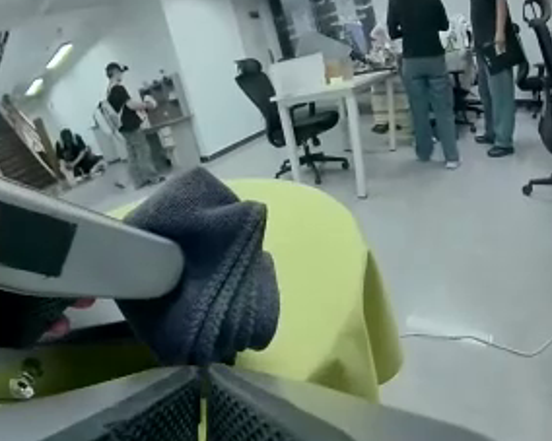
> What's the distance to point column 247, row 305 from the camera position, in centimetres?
13.5 cm
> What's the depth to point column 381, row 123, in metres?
3.775 m
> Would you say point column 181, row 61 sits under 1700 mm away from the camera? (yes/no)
No
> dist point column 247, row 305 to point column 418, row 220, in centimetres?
179.0 cm
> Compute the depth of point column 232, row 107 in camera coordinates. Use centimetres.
444.1 cm
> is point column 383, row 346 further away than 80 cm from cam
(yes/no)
No
